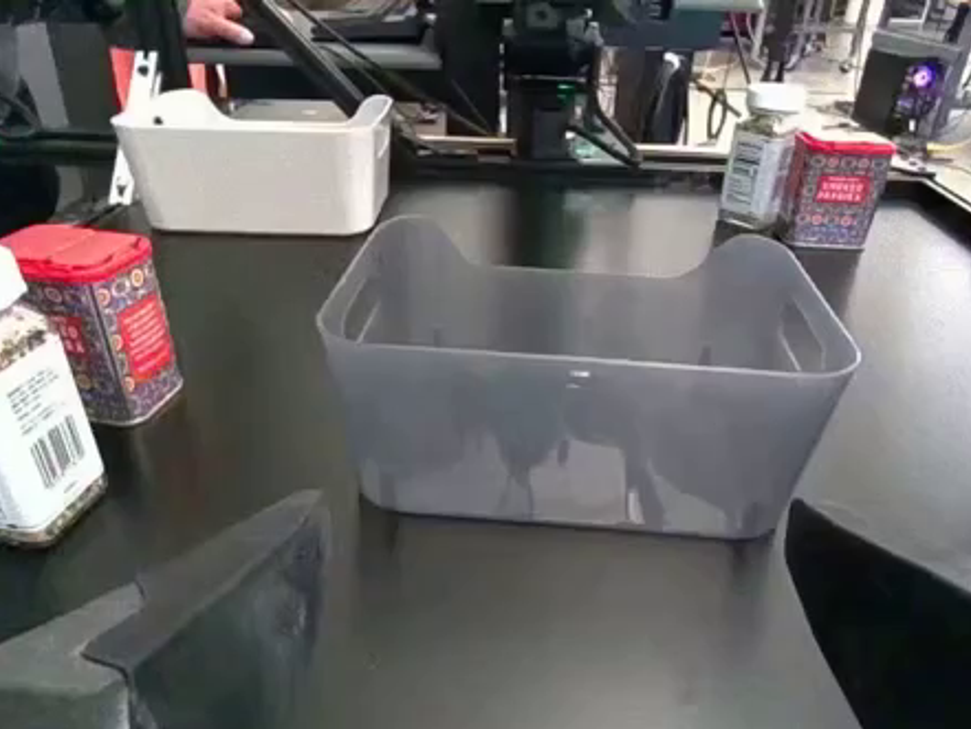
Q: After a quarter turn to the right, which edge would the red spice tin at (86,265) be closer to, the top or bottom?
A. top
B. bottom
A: A
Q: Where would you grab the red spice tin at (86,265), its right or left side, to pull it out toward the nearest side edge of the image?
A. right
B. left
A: B
